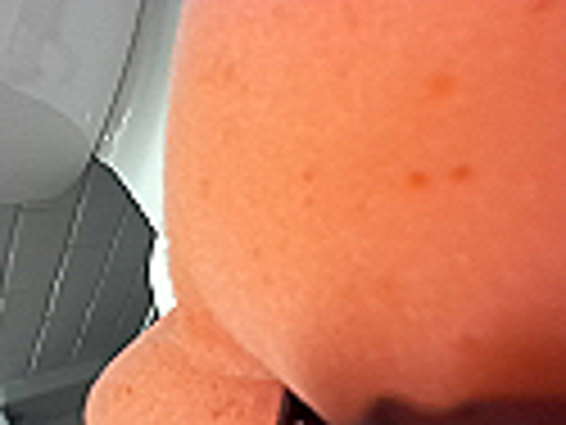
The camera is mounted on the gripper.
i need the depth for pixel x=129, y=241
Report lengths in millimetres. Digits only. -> 686
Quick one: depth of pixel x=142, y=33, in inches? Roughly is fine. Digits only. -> 11
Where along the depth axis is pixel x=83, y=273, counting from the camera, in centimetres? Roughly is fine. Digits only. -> 66
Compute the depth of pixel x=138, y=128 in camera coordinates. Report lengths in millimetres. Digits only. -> 308
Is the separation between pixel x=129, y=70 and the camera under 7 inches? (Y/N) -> N
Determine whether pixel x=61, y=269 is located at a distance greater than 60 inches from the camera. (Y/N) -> N
